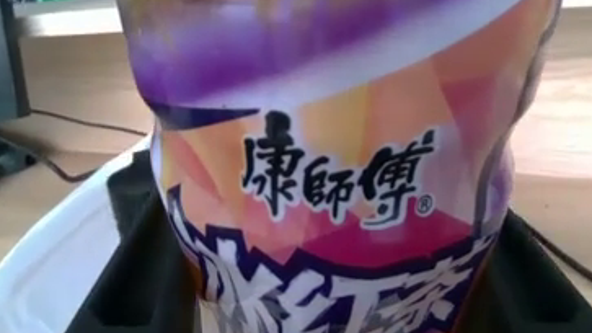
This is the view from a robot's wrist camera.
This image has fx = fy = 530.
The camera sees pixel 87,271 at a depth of 22.8 centimeters.
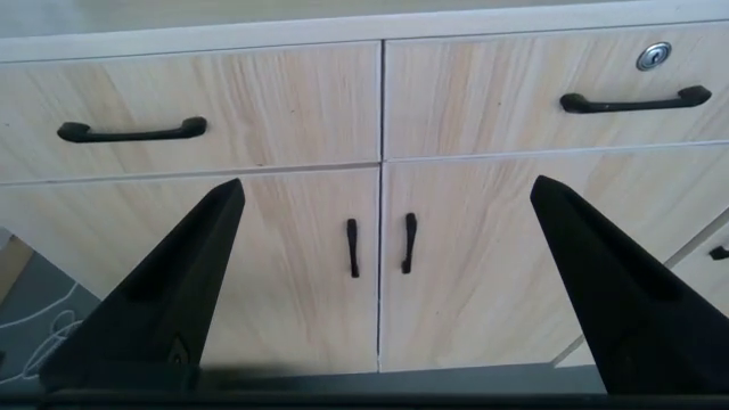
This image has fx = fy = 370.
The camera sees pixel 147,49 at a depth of 31.3 centimeters.
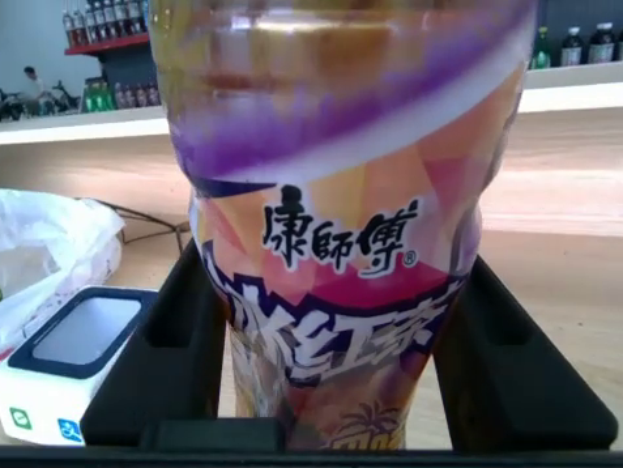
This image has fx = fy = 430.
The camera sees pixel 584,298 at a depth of 40.6 centimeters.
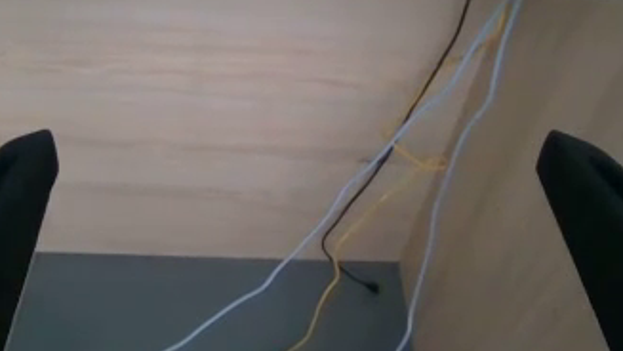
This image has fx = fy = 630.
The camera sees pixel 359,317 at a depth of 128.6 centimeters.
